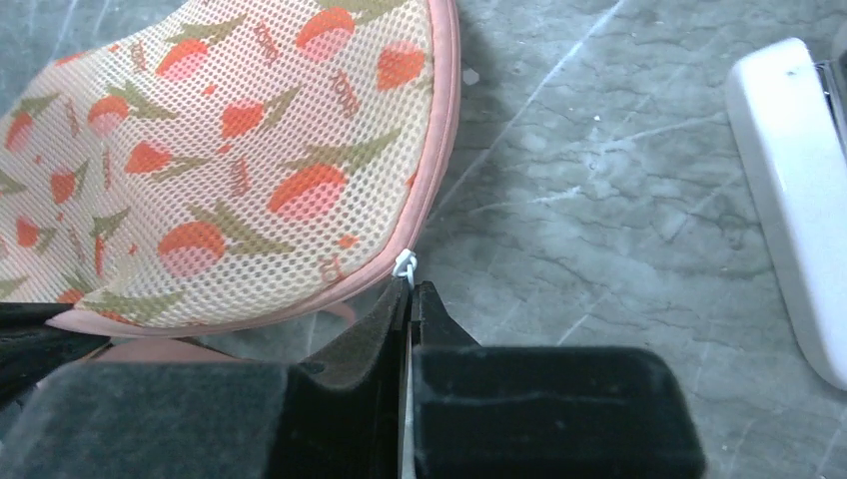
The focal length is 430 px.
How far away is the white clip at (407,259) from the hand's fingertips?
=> 0.013 meters
